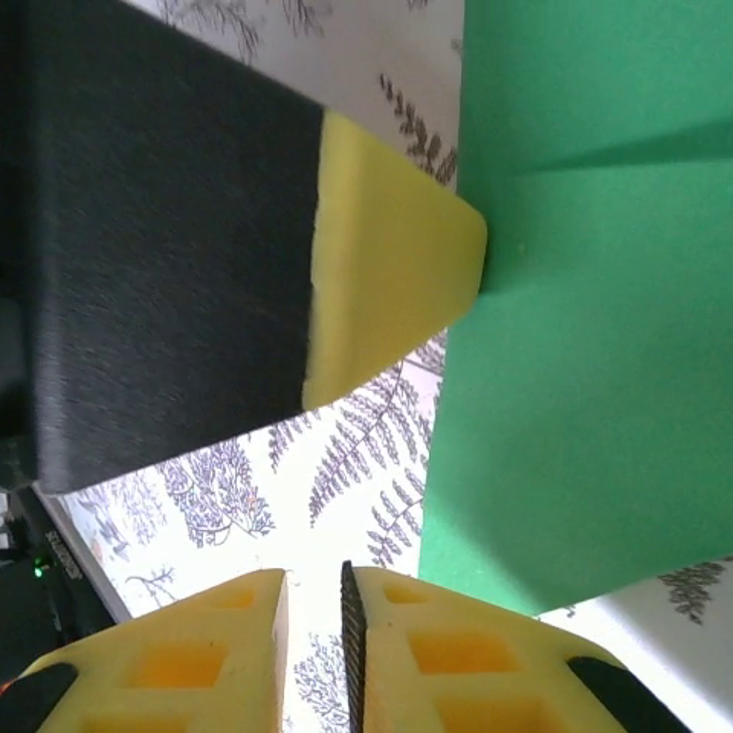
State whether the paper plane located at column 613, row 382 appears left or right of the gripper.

right

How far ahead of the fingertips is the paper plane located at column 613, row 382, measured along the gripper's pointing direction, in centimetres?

0.6

